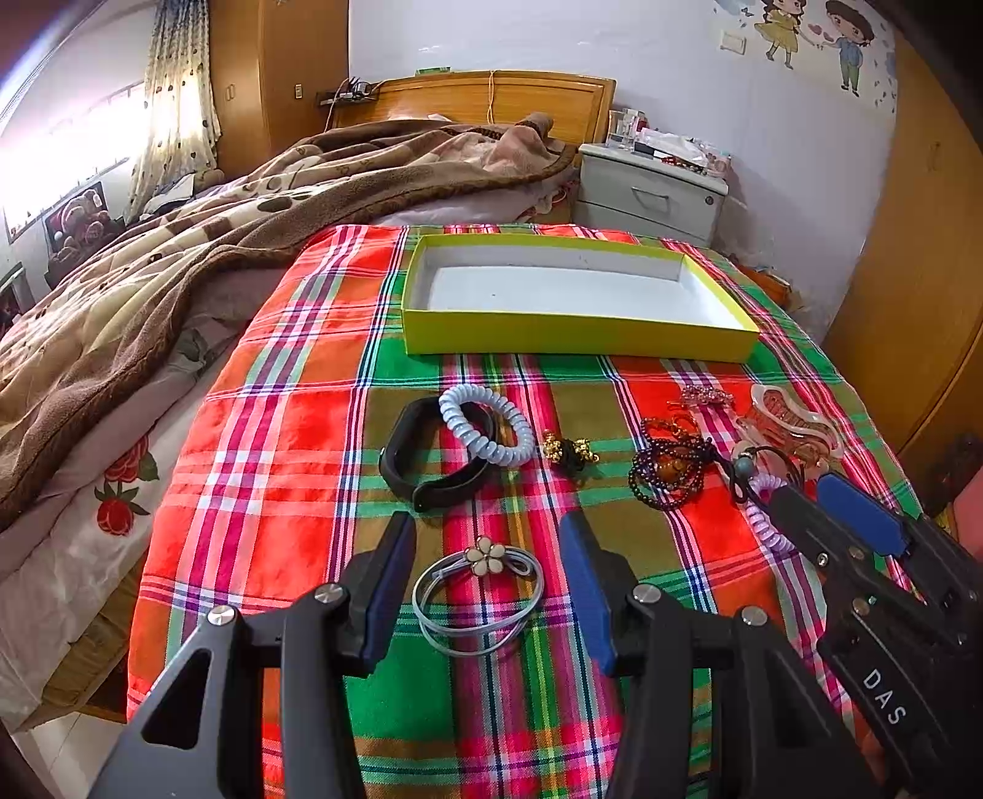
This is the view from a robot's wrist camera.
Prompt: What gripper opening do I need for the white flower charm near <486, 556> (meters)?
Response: About 0.016 meters.

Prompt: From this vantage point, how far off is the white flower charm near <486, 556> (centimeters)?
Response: About 14.6 centimeters.

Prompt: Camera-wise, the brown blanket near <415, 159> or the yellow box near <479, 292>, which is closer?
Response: The yellow box.

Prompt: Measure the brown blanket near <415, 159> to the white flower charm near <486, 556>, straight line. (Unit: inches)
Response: About 46.0 inches.

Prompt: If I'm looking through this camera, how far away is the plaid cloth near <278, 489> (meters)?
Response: About 0.171 meters.

